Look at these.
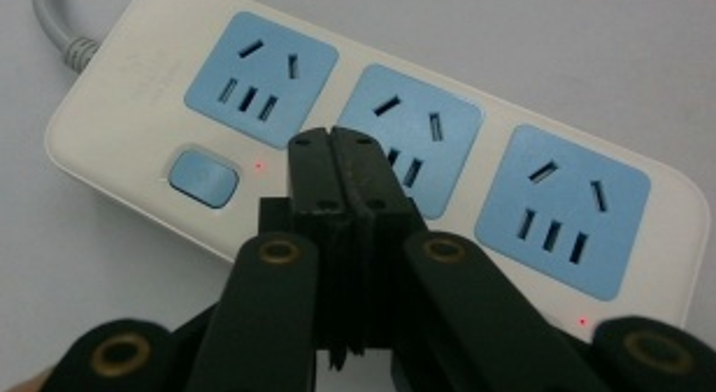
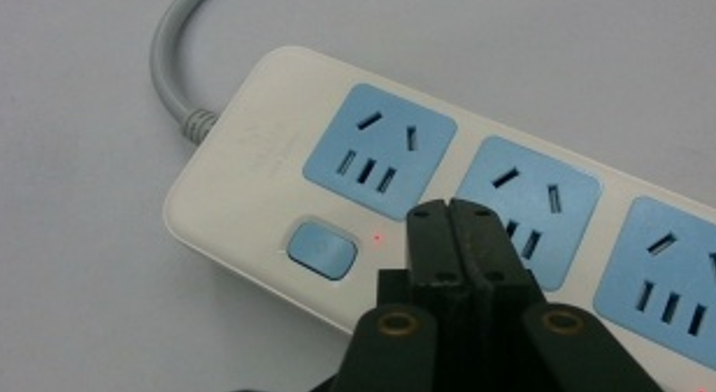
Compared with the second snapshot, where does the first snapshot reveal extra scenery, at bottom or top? bottom
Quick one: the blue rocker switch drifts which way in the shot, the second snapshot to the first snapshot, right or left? left
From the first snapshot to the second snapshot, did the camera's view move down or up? up
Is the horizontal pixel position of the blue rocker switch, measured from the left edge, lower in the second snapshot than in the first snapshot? no
